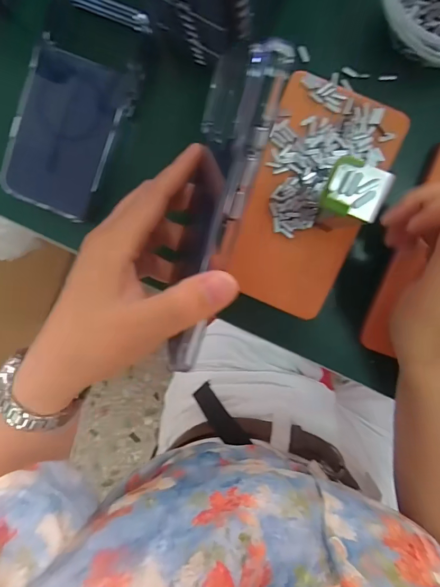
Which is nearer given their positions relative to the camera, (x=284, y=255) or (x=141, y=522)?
(x=141, y=522)

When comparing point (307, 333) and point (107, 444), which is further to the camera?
point (107, 444)

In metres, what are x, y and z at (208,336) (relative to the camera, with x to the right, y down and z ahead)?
(-0.015, 0.058, 0.512)

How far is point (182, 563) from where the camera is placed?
185mm

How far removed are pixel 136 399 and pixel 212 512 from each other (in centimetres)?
95.1

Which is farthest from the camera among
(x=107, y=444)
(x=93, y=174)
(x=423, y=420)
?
(x=107, y=444)

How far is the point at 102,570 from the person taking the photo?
0.18m

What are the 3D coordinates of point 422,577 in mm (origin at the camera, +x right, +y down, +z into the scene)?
(113, 159, 213)

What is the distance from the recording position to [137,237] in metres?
0.20

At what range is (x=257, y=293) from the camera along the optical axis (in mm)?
318

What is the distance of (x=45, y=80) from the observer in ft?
0.98

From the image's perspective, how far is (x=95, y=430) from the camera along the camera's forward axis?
1123 millimetres

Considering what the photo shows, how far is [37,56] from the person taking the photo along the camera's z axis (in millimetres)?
297

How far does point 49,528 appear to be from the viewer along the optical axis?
0.662 feet

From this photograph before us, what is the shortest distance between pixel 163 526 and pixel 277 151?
0.875ft

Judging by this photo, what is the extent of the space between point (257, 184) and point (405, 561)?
0.27 m

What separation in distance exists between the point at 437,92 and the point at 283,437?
33.2 centimetres

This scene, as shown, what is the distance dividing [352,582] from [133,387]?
0.99m

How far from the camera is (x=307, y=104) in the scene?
0.29 meters

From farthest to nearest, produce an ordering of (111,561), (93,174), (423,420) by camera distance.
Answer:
(93,174) → (423,420) → (111,561)

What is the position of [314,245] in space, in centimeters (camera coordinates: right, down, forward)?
(7.6, -3.9, 30.6)

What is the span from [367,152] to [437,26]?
3.41 inches

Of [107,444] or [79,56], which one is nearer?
[79,56]
